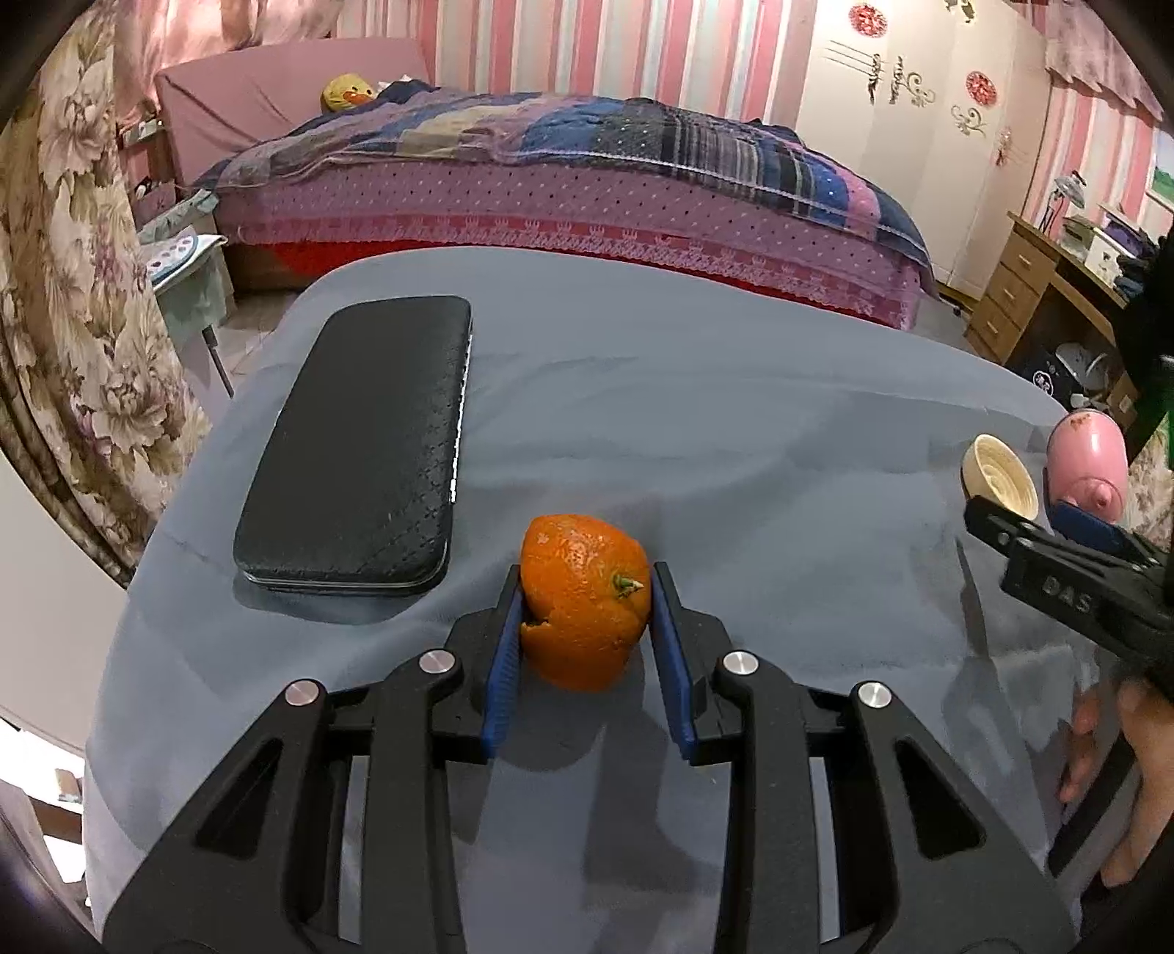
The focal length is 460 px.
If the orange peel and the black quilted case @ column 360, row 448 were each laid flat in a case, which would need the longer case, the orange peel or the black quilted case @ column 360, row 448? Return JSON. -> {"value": "the black quilted case"}
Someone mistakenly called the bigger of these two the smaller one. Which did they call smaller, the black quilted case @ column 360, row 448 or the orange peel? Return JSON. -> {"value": "the black quilted case"}
